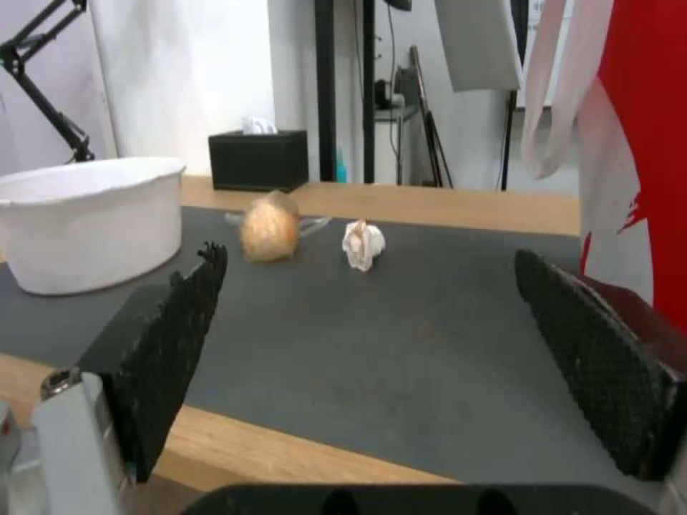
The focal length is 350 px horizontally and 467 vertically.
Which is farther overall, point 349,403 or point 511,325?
point 511,325

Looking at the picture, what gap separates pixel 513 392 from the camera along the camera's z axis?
26.6cm

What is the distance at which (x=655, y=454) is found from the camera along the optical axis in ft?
0.24

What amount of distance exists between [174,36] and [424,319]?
915mm

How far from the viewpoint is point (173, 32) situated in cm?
92.4

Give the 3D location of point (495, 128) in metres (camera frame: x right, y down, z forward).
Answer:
(1.205, -0.741, 2.797)

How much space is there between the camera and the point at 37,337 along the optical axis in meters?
0.34

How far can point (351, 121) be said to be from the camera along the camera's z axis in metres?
1.46

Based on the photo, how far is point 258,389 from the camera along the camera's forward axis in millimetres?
279

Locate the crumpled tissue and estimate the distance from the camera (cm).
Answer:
(362, 245), 43.1 cm

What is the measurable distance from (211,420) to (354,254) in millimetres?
228

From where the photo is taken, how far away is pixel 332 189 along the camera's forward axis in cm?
80.6

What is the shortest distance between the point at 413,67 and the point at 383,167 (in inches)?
40.89

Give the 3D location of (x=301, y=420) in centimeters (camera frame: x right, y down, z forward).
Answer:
(-3.1, 9.1, 25.3)

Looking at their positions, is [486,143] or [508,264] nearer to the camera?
[508,264]

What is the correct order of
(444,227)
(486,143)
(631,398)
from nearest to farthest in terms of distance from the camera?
(631,398)
(444,227)
(486,143)

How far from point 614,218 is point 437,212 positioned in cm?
41.6

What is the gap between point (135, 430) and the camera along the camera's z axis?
74 mm
